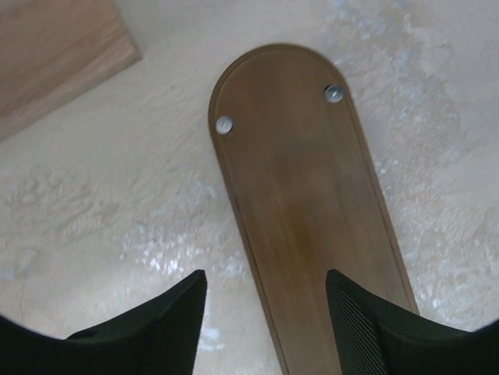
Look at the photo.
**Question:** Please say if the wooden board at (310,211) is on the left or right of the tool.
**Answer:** Horizontally, the wooden board at (310,211) is offset from the gripper to the right.

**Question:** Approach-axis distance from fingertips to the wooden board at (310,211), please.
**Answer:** The gripper's remaining advance to be level with the wooden board at (310,211) is 78 millimetres.

